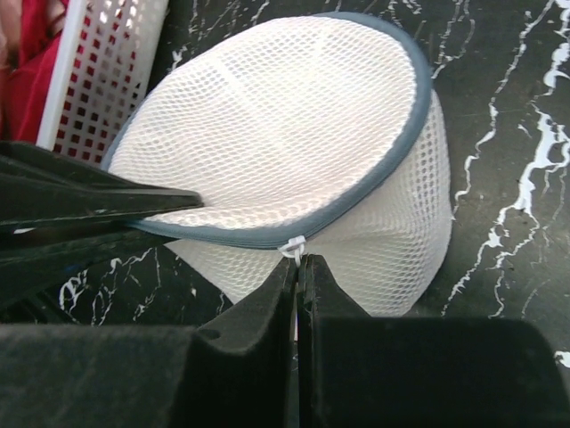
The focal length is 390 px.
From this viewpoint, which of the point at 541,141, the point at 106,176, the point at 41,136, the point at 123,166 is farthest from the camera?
the point at 41,136

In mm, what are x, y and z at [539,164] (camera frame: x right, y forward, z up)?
(159, 226, 31)

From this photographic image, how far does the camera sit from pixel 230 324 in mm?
80

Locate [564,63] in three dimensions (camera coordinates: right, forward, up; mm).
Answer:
(174, 225, 94)

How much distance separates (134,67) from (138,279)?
189 millimetres

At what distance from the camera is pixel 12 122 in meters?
0.32

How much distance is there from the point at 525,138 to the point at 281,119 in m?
0.17

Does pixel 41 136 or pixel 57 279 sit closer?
pixel 57 279

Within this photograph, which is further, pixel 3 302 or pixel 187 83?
pixel 187 83

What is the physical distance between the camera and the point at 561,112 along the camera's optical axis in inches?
8.77

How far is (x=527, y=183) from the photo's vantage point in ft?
0.75

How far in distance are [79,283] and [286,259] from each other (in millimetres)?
338

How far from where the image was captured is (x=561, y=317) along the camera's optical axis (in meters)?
0.21

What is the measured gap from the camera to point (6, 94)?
320mm

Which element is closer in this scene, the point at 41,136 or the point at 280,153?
the point at 280,153

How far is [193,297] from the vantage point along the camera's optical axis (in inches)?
13.20

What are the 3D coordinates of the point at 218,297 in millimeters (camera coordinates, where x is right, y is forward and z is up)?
(-54, 324, -69)

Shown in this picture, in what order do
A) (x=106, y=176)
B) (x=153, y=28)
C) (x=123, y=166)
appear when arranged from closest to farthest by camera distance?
(x=106, y=176) < (x=123, y=166) < (x=153, y=28)

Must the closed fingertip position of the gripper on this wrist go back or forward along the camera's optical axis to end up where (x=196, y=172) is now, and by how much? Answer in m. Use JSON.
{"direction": "forward", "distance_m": 0.024}

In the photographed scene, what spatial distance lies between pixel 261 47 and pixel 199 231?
98 millimetres

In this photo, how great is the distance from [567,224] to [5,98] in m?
0.41

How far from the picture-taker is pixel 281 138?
16.8cm

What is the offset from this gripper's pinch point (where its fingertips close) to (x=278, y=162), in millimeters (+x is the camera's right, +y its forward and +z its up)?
(-8, 14, 40)

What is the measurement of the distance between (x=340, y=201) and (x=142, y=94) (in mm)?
295

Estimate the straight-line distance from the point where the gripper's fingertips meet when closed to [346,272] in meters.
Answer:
0.03

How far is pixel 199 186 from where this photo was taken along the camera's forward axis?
168 millimetres

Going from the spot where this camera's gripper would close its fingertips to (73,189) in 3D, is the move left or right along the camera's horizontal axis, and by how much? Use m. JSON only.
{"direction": "left", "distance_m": 0.073}
